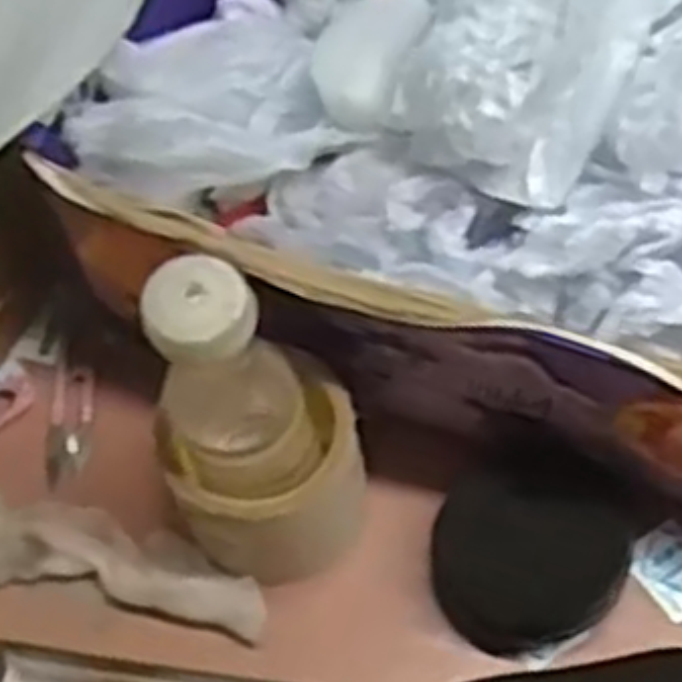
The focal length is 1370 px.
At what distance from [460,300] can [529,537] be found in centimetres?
12.5

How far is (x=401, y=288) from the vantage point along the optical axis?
58.9 cm

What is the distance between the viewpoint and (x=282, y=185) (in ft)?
2.19

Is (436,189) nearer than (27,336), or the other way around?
(436,189)

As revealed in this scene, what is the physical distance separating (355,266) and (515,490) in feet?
0.41

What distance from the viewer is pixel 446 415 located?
26.31 inches

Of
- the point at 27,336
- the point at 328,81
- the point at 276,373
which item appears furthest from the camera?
the point at 27,336

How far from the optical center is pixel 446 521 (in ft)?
2.11

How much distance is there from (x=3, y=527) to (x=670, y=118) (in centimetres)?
37.1

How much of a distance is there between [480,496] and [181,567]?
15.0 centimetres

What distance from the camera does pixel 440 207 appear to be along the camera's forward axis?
624 mm

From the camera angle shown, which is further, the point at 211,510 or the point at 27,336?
the point at 27,336

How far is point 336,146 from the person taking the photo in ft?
2.14

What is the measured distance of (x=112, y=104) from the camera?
2.084 ft

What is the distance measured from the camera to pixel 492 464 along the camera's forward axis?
0.63m

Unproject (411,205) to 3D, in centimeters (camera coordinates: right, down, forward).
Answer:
(3.2, -5.9, 61.5)

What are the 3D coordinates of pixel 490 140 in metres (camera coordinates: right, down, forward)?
(0.064, -0.083, 0.586)

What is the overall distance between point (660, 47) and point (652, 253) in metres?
0.10

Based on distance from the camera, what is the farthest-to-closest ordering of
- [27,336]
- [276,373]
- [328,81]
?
[27,336]
[328,81]
[276,373]

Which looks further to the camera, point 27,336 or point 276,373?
point 27,336

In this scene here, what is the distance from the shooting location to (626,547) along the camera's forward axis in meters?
0.62

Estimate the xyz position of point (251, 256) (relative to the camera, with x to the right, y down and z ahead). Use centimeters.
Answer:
(-3.6, -3.5, 59.8)

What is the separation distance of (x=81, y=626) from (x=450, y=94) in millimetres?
308
